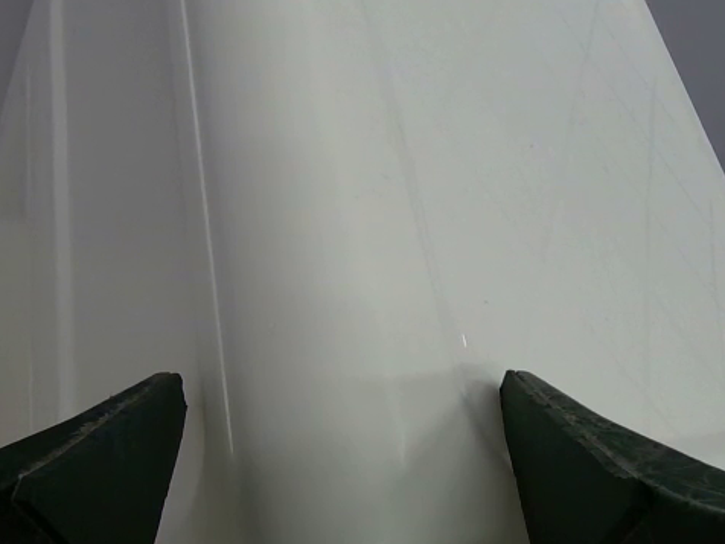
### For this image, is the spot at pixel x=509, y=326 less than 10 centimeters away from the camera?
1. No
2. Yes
1.

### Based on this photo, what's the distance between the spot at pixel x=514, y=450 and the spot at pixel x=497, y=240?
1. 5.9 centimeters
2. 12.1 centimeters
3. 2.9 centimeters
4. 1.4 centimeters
1.

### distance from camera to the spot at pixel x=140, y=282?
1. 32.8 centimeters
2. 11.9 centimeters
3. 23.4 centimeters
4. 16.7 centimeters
4.

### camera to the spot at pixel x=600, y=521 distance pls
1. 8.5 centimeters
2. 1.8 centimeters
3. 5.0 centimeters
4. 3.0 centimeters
1.

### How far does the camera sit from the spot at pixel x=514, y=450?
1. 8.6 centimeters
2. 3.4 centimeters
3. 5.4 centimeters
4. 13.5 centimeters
4.

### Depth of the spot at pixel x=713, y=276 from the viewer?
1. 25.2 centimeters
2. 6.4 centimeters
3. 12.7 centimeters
1.

